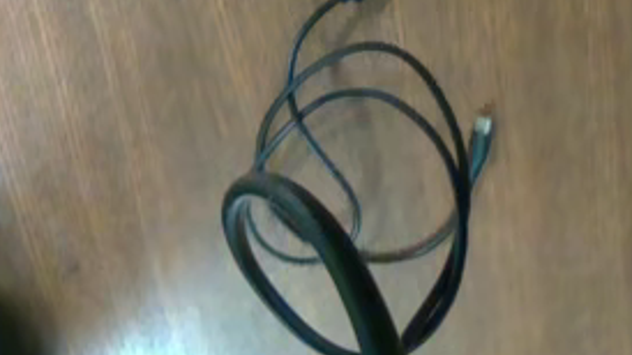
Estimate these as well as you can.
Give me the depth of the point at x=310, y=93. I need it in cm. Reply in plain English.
The point at x=310, y=93 lies at roughly 34.3 centimetres from the camera.
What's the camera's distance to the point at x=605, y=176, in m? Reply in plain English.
The range from the camera to the point at x=605, y=176 is 0.355 metres.
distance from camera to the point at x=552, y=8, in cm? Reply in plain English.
Relative to the camera, the point at x=552, y=8 sits at a depth of 32.4 centimetres.
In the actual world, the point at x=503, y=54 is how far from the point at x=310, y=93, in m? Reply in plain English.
In the real scene, the point at x=503, y=54 and the point at x=310, y=93 are separated by 0.090 metres, point to point.
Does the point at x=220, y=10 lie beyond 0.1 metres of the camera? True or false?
true
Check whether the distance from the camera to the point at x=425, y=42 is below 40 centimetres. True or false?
true
